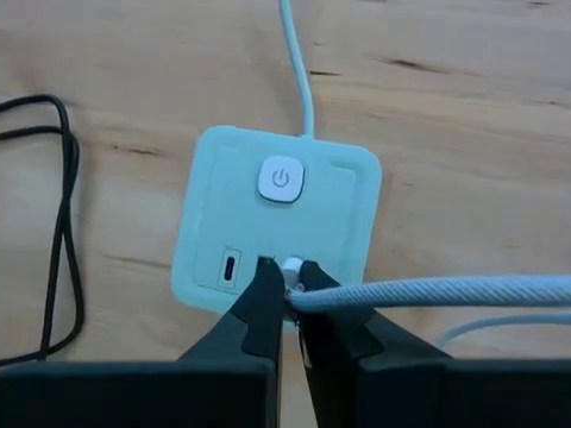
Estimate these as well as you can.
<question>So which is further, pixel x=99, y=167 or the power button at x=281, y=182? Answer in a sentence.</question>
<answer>Comparing the power button at x=281, y=182 and pixel x=99, y=167, the more distant object is pixel x=99, y=167.</answer>
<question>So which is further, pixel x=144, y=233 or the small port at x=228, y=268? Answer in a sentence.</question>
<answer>Comparing the small port at x=228, y=268 and pixel x=144, y=233, the more distant object is pixel x=144, y=233.</answer>
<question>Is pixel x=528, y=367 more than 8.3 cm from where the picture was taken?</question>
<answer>no</answer>
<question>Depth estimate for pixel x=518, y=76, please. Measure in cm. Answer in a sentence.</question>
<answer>The camera is separated from pixel x=518, y=76 by 21.0 cm.</answer>
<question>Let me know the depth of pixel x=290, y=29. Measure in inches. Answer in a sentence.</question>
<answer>The camera sees pixel x=290, y=29 at a depth of 8.5 in.</answer>
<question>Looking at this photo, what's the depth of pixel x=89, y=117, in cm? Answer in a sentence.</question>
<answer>Pixel x=89, y=117 lies at roughly 23.1 cm from the camera.</answer>
